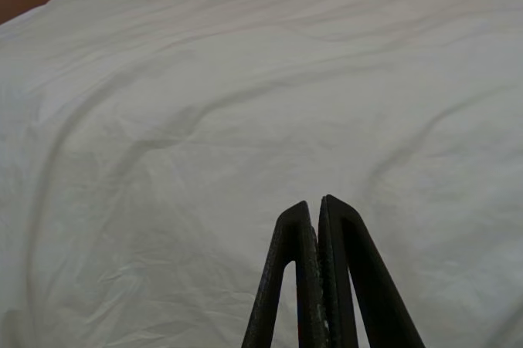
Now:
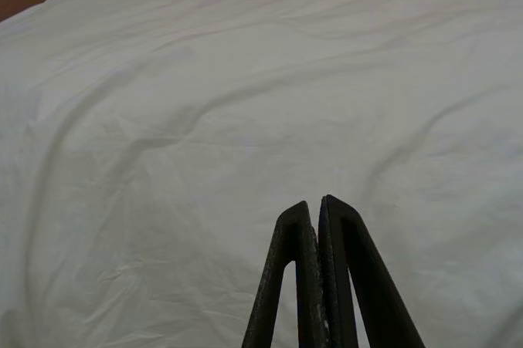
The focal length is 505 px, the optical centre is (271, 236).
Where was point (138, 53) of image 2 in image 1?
[139, 55]
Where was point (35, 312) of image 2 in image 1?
[36, 313]
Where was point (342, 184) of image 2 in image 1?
[343, 185]
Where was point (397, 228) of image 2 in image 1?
[397, 229]
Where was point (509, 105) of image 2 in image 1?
[508, 106]
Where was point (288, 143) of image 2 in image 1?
[288, 144]
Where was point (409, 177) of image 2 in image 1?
[409, 178]
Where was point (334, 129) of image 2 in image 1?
[334, 130]
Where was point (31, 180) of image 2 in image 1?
[32, 181]
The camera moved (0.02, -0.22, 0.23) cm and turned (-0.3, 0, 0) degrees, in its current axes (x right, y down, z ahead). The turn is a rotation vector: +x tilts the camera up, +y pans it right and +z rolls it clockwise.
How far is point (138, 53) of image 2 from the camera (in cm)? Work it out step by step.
Match in image 1: (139, 55)
Lens distortion: small
Without the rotation = (139, 55) rotated by (0.3, 0, 0) degrees = (139, 52)
Disparity in x = 139 - 138 = 1 px, too small to triangulate
Depth: about 58.5 cm
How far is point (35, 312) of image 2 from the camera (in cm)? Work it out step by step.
Match in image 1: (36, 313)
Lens distortion: small
Without the rotation = (36, 313) rotated by (0.3, 0, 0) degrees = (36, 310)
Disparity in y = 310 - 312 = -2 px, too small to triangulate
Depth: about 58.4 cm
